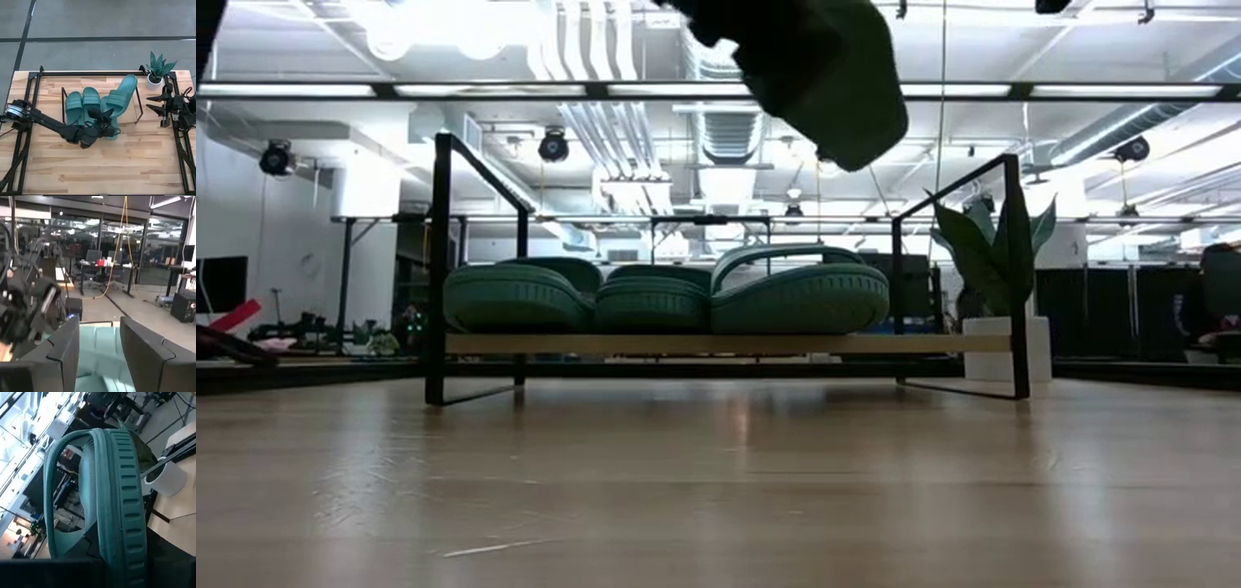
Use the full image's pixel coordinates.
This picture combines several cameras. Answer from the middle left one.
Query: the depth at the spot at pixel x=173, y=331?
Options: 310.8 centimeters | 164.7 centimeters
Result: 310.8 centimeters
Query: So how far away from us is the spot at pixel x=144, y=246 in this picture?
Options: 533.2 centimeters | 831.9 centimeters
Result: 533.2 centimeters
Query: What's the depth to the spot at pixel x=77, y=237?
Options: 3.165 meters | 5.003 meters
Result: 5.003 meters
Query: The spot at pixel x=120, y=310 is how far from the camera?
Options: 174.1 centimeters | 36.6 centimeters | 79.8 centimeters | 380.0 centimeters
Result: 380.0 centimeters
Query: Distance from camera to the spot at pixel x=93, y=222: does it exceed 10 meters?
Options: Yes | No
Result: No
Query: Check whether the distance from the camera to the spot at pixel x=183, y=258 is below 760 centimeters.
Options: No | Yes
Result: Yes
